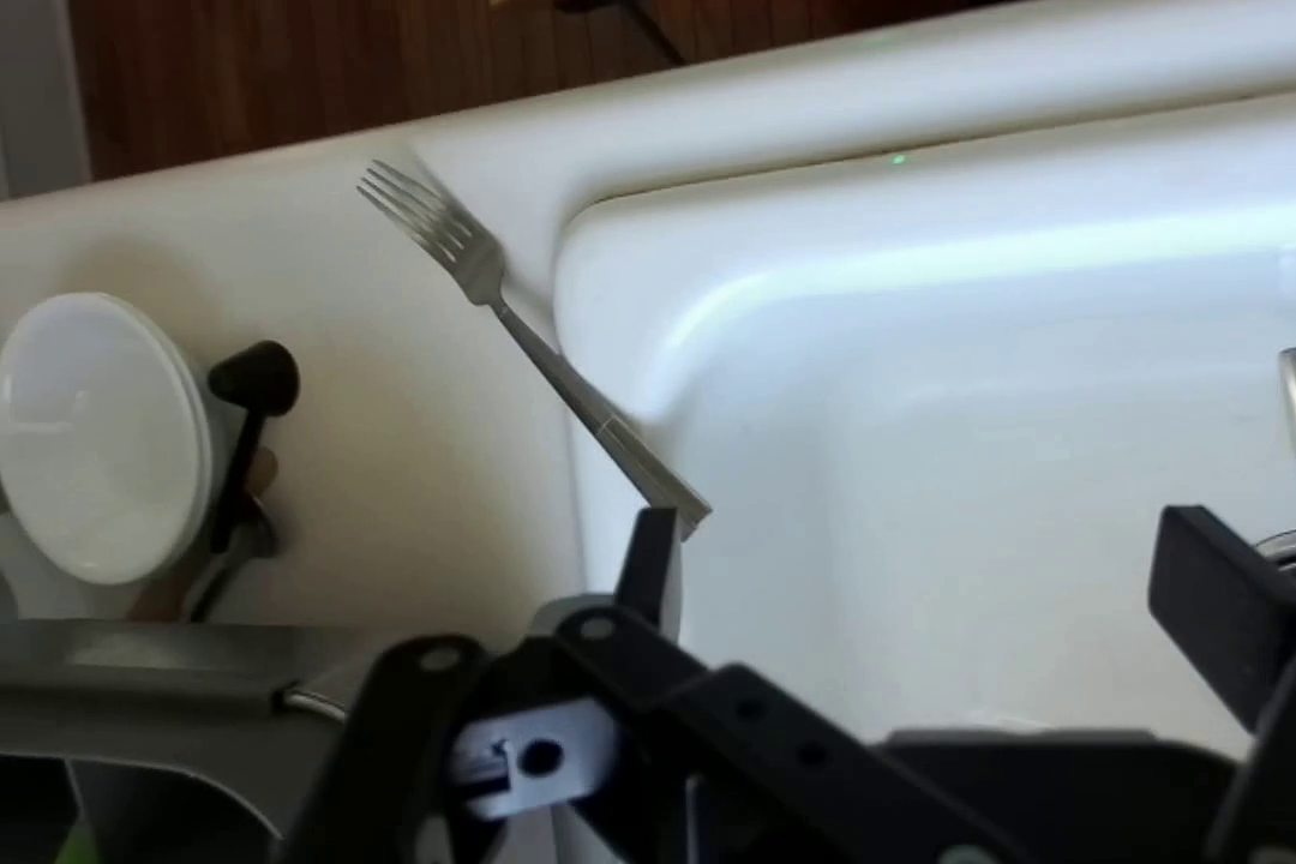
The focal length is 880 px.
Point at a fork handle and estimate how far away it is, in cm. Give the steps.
Location: (665, 490)
Edges: (493, 309), (697, 524)
Span in pixels = √((697 − 493)² + (524 − 309)²) = 296 px
True span ≈ 12.6 cm
Distance from the camera = focal length × true span / span in pixels = 880 × 12.6 / 296 = 37.5 cm
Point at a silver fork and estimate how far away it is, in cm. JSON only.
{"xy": [419, 208], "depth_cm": 38.8}
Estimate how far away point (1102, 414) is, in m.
0.334
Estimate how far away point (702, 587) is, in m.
0.387
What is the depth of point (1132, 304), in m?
0.323
